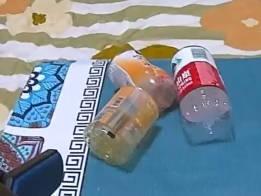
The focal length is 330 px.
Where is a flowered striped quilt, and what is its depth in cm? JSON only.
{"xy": [131, 1], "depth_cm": 108.5}
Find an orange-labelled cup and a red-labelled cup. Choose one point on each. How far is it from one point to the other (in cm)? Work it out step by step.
Orange-labelled cup: at (123, 124), depth ~ 35.5 cm
Red-labelled cup: at (203, 93), depth ~ 38.4 cm
Offset across the image ~ 9.5 cm
Depth offset = 38.4 - 35.5 = 2.9 cm
Total distance = sqrt(offset across the image**2 + depth offset**2) = sqrt(9.5**2 + 2.9**2) = 9.9 cm
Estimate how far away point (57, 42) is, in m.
0.938
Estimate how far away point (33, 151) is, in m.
0.392
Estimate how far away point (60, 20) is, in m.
1.043
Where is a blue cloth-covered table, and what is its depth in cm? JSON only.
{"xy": [175, 186], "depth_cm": 35.1}
